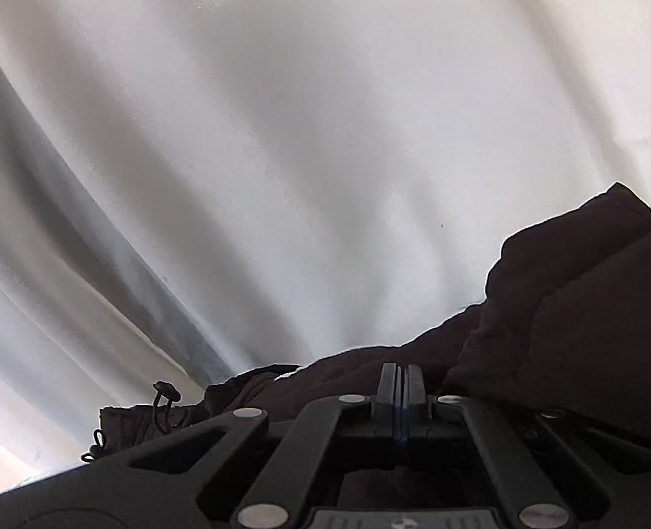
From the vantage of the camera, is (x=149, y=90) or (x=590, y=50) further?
(x=149, y=90)

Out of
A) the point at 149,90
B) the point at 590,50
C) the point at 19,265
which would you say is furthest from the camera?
the point at 19,265

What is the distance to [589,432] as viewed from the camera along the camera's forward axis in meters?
0.073

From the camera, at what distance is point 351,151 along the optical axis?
10.54 inches

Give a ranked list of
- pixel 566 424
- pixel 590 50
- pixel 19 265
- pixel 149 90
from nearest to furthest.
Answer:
pixel 566 424 → pixel 590 50 → pixel 149 90 → pixel 19 265

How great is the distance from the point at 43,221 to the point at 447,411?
0.363 meters

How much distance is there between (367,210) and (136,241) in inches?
6.69

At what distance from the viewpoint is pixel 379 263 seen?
0.313 meters

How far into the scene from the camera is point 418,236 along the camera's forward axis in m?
0.294

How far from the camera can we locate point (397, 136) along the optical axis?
25.6 cm

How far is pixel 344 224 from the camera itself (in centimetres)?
29.9

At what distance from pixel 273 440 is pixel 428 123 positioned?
206 millimetres

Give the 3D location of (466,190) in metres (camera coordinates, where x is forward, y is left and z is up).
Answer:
(0.267, -0.082, 0.044)

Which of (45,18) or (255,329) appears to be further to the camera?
(255,329)

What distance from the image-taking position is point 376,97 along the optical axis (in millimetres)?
244

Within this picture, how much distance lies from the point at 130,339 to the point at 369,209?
0.804 feet

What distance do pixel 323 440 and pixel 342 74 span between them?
0.682ft

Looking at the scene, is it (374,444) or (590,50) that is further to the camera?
(590,50)

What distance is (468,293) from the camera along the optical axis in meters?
0.310

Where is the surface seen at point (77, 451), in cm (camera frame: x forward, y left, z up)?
(53.4, 33.9, -24.4)

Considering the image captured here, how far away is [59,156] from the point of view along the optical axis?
0.307 meters

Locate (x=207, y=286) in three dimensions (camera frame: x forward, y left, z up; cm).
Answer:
(34.5, 8.8, -1.6)

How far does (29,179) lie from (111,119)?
116 mm
